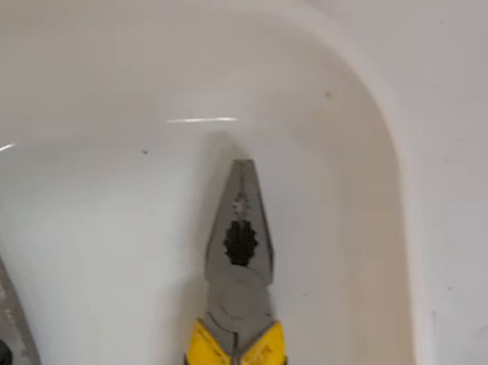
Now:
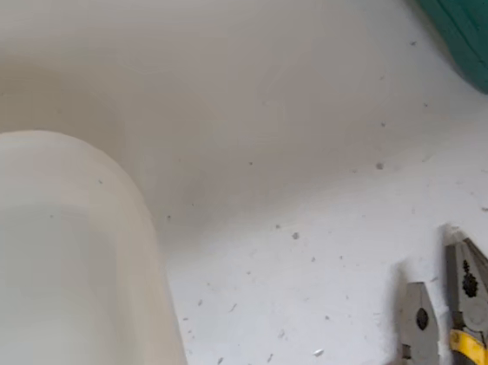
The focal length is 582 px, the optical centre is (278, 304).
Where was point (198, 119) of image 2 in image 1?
[480, 25]
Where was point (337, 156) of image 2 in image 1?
out of view
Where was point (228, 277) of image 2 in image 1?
[485, 283]
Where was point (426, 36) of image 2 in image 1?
out of view
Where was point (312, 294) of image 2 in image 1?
out of view
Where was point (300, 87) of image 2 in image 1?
out of view
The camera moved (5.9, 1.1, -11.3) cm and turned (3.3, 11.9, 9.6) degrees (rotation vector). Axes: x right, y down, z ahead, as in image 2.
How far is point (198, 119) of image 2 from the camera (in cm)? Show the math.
Same point in image 1: (480, 25)
Lens distortion: small, but non-square pixels can throw off triangulation
Depth by eye ≈ 33.9 cm
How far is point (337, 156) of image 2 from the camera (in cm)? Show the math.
Same point in image 1: out of view, so can't triangulate
Depth by eye ≈ 36.1 cm
